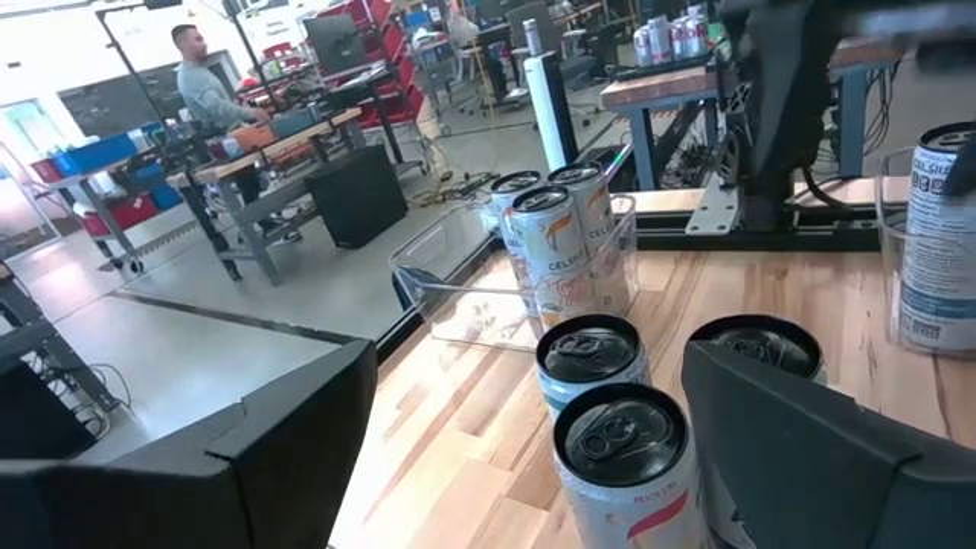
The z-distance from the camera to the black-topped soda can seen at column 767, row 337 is 221 millimeters.
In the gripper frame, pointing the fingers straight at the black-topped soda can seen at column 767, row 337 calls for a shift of 114 millimeters to the right and 45 millimeters down.
